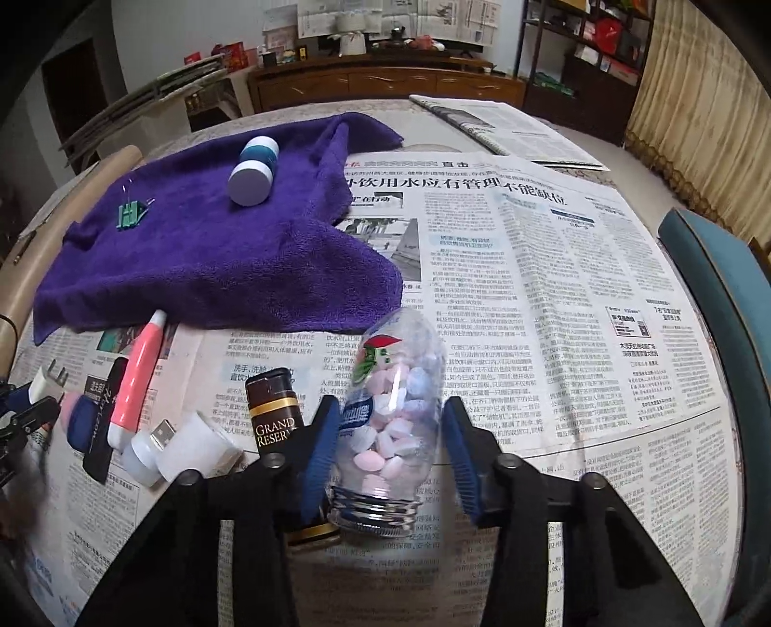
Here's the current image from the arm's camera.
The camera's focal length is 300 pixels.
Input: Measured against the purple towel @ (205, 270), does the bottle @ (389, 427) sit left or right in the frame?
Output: right
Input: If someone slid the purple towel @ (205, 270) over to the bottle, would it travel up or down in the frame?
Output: down
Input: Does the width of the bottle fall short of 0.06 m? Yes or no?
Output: Yes
